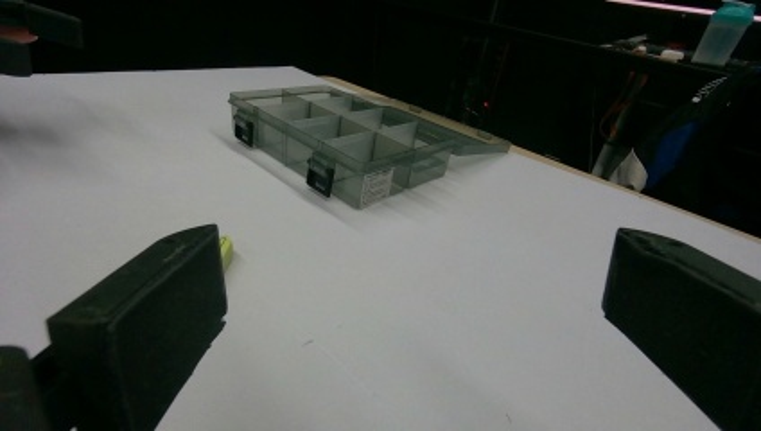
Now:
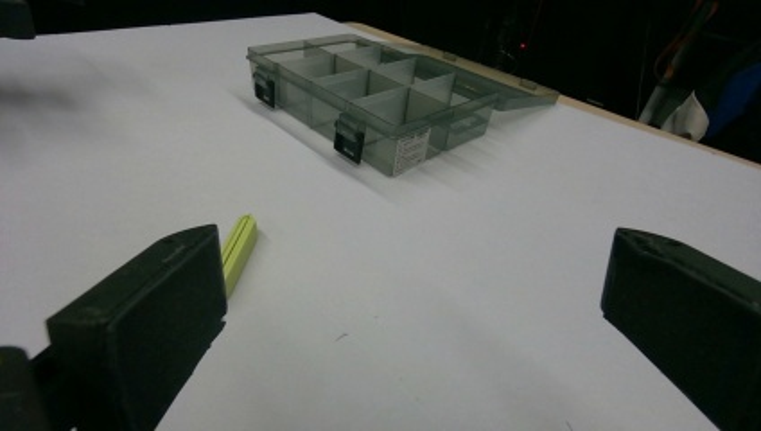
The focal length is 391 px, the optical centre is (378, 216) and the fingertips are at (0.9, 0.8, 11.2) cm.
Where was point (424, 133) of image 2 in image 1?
[388, 171]
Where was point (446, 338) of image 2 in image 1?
[403, 347]
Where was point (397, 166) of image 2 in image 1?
[363, 199]
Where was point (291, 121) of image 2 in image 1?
[267, 159]
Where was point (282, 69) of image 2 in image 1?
[261, 112]
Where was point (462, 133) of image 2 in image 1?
[421, 172]
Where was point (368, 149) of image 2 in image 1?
[338, 185]
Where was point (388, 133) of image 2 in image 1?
[356, 170]
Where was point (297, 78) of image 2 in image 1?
[274, 120]
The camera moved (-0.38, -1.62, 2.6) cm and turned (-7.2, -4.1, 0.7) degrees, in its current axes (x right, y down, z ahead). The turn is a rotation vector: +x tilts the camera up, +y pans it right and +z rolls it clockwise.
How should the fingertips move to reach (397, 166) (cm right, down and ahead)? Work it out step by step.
In image 1: (363, 199)
Lens distortion: small
Without the rotation = (363, 199) rotated by (7.2, 4.1, -0.7) degrees = (391, 149)
Disparity in y = 149 - 166 = -17 px
Pixels from centre = 149 - 216 = -67 px
Depth = (focal length * move down - pixels from centre * move ahead) / disparity = (391 * (-1.62) - (-67) * 2.6) / (-17) = (-633.42 - (-174.2)) / (-17) = -459.22 / (-17) = 27.0 cm
Right of the camera = (x - centre x) * depth / focal length = (397 - 378) * 27.0 / 391 = 1.3 cm
Down from the camera = (y - centre y) * depth / focal length = (166 - 216) * 27.0 / 391 = -3.5 cm
From the fingertips = (right, down, depth) - fingertips = (1.3, -3.5, 27.0) - (0.9, 0.8, 11.2) = (0.4, -4.3, 15.8) cm
Would the fingertips close on that exact spot? no
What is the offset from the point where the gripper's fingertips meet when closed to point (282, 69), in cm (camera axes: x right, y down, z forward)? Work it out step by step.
In image 1: (261, 112)
Lens distortion: small
Without the rotation = (261, 112) rotated by (7.2, 4.1, -0.7) degrees = (285, 61)
Disparity in y = 61 - 69 = -8 px, too small to triangulate
Depth by eye: about 32.4 cm
Right of the camera = (x - centre x) * depth / focal length = (282 - 378) * 32.4 / 391 = -8.0 cm
Down from the camera = (y - centre y) * depth / focal length = (69 - 216) * 32.4 / 391 = -12.2 cm
From the fingertips = (right, down, depth) - fingertips = (-8.0, -12.2, 32.4) - (0.9, 0.8, 11.2) = (-8.9, -13.0, 21.2) cm
Would the fingertips close on that exact spot? no
